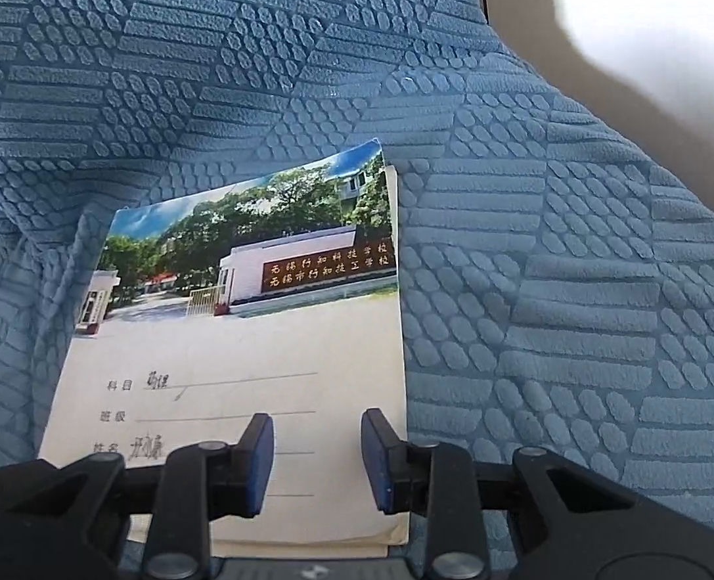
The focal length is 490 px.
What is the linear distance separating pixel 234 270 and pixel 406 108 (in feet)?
0.441

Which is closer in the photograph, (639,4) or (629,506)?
(629,506)

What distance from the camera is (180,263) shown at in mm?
228

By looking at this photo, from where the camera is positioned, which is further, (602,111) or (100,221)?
(602,111)

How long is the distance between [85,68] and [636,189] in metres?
0.308

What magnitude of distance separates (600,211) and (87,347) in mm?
248

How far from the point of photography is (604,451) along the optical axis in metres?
0.139

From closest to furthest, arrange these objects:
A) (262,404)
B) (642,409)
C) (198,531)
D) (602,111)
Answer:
(198,531) < (642,409) < (262,404) < (602,111)

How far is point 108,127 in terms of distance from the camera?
27.4cm

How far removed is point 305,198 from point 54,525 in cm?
19.4

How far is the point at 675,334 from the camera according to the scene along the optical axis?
15.5 cm

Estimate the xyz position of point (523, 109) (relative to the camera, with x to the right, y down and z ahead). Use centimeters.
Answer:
(9.1, -9.8, 24.3)

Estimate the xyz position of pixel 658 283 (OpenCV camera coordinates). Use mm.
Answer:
(119, -4, 166)

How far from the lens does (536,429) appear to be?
14.7cm

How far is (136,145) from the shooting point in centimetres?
29.0

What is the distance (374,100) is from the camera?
277 millimetres

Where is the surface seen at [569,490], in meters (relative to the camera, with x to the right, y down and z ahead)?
(0.040, 0.036, 0.079)

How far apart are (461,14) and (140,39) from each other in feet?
0.692

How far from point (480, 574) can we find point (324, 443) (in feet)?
0.364

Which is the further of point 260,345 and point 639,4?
point 639,4

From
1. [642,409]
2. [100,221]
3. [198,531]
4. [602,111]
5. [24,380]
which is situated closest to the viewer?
[198,531]

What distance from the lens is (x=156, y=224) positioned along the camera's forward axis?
0.251 meters

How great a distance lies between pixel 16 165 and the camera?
254mm
